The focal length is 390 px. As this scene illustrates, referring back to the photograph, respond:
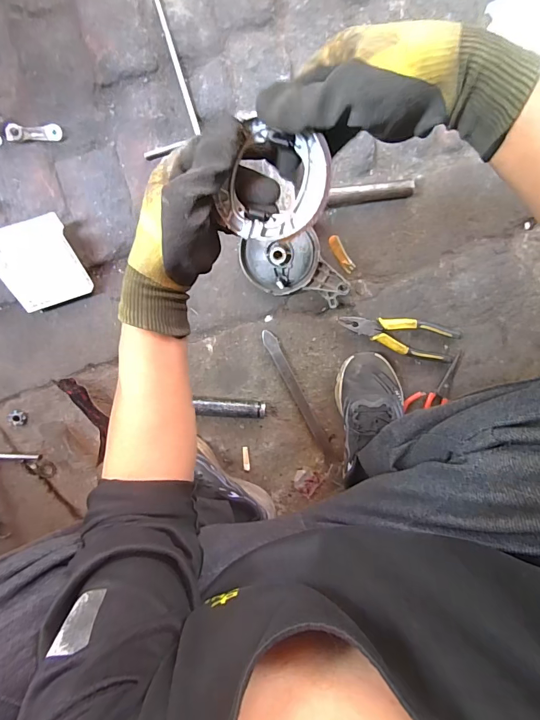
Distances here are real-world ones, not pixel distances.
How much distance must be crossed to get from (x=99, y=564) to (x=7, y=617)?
0.248 ft

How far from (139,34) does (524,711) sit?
82.5 centimetres

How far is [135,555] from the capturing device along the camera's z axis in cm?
30.3

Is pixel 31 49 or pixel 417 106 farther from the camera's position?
pixel 31 49

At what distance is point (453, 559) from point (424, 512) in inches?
3.96

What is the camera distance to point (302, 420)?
680 millimetres

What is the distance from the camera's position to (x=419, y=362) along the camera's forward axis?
66.3 cm

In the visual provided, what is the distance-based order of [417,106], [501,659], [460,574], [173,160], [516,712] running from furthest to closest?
[173,160]
[417,106]
[460,574]
[501,659]
[516,712]

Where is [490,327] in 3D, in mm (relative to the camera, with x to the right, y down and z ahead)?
(372, -54, 660)

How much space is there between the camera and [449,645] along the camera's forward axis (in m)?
0.197

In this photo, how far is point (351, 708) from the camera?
19.5 cm

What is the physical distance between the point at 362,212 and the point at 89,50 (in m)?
0.488

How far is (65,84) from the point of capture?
0.599 metres

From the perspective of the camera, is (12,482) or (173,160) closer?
(173,160)

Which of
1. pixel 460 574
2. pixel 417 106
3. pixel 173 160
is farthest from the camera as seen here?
pixel 173 160

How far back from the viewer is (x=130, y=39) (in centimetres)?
59.1

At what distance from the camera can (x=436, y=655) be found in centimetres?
19.3

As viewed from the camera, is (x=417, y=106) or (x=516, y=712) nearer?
(x=516, y=712)

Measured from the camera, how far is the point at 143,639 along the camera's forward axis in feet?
0.822

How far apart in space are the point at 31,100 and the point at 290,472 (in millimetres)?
728

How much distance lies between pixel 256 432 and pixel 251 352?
0.464 feet

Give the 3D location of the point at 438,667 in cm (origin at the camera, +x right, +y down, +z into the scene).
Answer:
(8.2, 14.8, 18.8)

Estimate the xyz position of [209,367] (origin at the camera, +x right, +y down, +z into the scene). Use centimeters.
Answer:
(-10.3, 1.3, 66.7)
